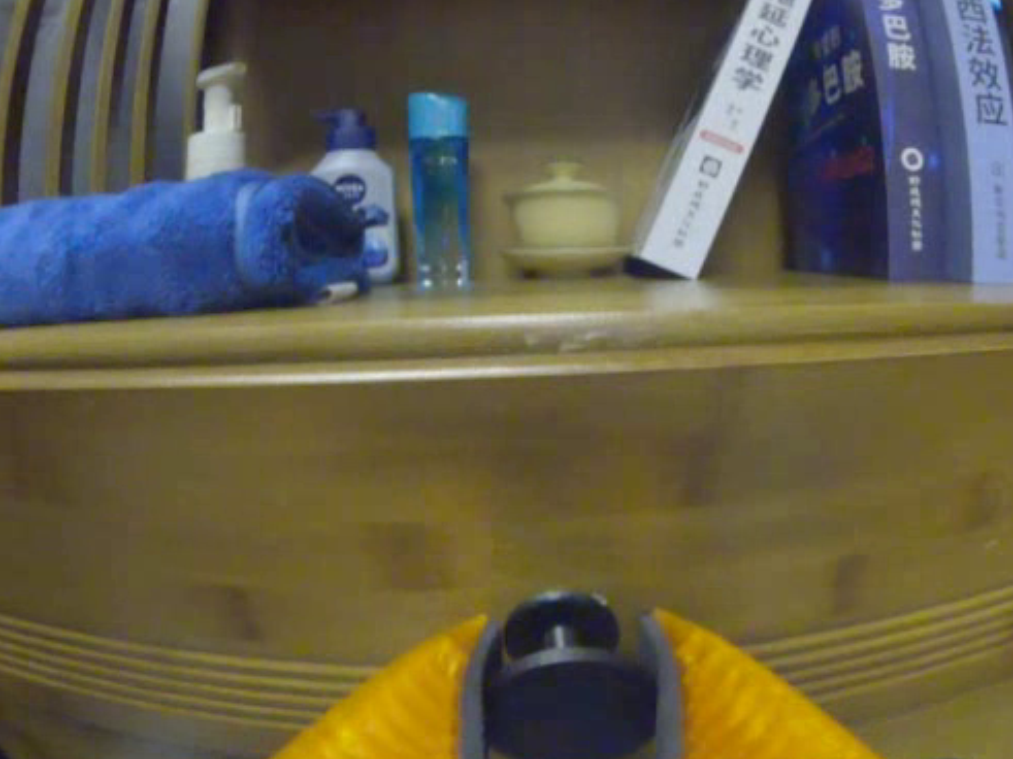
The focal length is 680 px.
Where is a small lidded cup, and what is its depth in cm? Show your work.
Location: (564, 217)
Endpoints: (510, 219), (619, 219)
Size in the image = 619 - 510 = 109 px
Actual size: about 6.7 cm
Depth = focal length * actual size / size in the image = 680 * 6.7 / 109 = 41.8 cm
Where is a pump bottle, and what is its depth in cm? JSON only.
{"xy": [219, 124], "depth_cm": 38.2}
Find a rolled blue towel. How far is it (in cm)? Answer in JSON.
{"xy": [155, 248], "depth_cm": 20.2}
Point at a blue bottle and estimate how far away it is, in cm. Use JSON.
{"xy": [440, 184], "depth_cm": 40.6}
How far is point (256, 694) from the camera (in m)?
0.149
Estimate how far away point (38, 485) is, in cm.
13.9
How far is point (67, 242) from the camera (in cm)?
19.6
